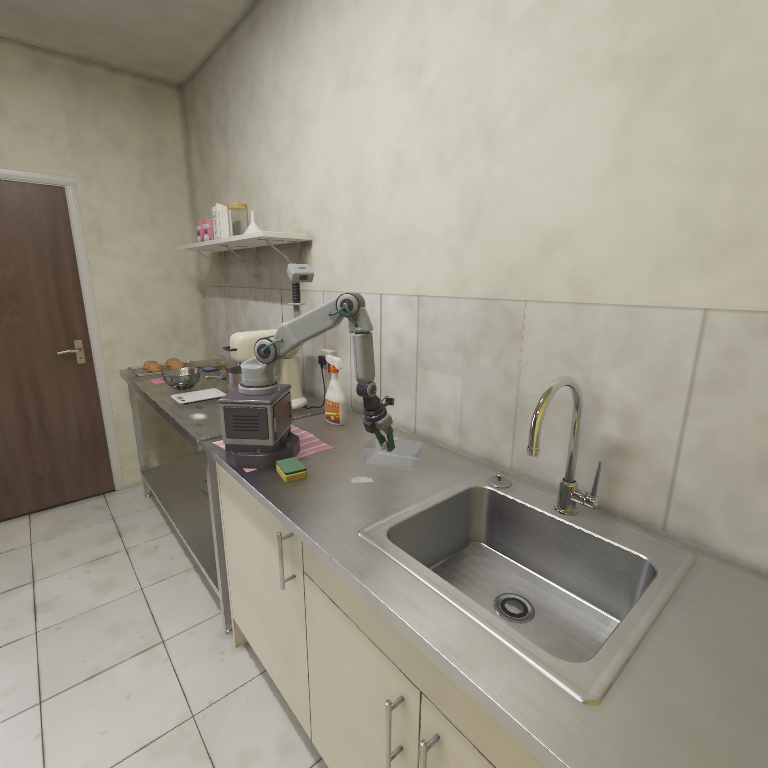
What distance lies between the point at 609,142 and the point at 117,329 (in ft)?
9.676

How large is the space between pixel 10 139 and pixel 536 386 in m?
3.041

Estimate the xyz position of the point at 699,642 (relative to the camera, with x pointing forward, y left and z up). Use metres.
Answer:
(0.669, -0.507, -0.415)

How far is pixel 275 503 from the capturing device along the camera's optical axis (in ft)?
3.524

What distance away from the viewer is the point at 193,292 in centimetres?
304.7

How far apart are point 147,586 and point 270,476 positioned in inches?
54.34

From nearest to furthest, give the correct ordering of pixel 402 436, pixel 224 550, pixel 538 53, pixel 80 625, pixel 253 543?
pixel 538 53
pixel 253 543
pixel 402 436
pixel 224 550
pixel 80 625

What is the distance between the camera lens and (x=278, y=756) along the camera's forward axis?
4.344ft

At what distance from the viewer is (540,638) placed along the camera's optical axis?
87.8 centimetres

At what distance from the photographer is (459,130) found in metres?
1.195

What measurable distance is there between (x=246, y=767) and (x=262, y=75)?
8.967 feet

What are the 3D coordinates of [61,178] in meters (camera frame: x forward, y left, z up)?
(2.457, 1.901, 1.212)

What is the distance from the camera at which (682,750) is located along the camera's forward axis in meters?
0.515

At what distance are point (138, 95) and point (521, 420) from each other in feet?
10.096

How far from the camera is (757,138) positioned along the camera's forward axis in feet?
2.411

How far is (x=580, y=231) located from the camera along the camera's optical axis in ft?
3.235

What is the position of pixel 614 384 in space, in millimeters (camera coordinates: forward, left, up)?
(979, -542, -1)

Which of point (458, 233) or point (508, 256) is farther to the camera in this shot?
point (458, 233)

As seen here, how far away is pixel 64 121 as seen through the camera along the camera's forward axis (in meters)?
2.419

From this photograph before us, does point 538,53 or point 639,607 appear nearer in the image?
point 639,607

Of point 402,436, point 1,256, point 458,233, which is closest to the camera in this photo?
point 458,233

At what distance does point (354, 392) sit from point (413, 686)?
45.43 inches

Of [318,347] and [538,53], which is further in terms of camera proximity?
[318,347]
